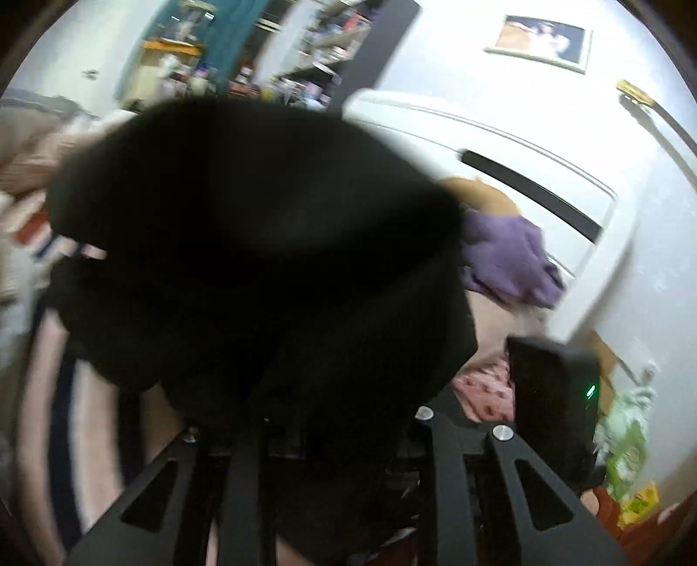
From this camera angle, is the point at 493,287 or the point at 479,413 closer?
the point at 479,413

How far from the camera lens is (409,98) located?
987mm

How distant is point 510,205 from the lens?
0.624 metres

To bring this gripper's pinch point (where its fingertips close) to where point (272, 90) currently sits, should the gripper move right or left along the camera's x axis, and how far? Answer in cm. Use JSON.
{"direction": "left", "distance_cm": 51.4}

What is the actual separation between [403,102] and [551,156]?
0.754 metres

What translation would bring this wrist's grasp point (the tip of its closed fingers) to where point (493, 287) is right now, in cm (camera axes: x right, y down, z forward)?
(28.6, -4.6, 33.5)

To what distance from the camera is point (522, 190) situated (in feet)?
2.104

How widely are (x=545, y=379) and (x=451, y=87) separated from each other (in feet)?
4.618

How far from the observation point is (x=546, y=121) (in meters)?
0.559

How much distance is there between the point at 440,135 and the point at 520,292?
0.736 m

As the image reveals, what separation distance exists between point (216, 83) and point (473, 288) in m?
2.984

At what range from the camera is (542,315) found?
1.882 feet

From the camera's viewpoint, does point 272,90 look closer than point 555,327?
No

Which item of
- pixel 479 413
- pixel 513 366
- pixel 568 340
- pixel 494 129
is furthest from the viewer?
pixel 494 129

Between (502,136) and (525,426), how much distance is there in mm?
941

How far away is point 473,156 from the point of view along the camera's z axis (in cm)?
76.4

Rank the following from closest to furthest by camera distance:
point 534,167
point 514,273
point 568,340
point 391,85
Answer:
point 514,273 → point 568,340 → point 534,167 → point 391,85

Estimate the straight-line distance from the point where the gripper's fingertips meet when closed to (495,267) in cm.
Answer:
44.7

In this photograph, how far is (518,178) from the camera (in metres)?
0.651

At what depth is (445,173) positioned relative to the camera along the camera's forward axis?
0.838 m

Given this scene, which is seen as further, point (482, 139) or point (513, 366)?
point (482, 139)

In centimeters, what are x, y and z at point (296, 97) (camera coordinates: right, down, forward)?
(-43.2, -164.7, 177.3)

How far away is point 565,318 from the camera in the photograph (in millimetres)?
528

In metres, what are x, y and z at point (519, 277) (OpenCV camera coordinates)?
(0.336, -0.032, 0.441)

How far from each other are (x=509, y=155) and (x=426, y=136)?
0.371 metres

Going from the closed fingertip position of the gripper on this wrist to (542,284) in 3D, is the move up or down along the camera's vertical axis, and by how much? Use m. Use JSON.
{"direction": "up", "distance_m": 0.055}

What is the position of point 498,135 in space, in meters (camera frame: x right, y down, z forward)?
(0.519, -0.543, 0.691)
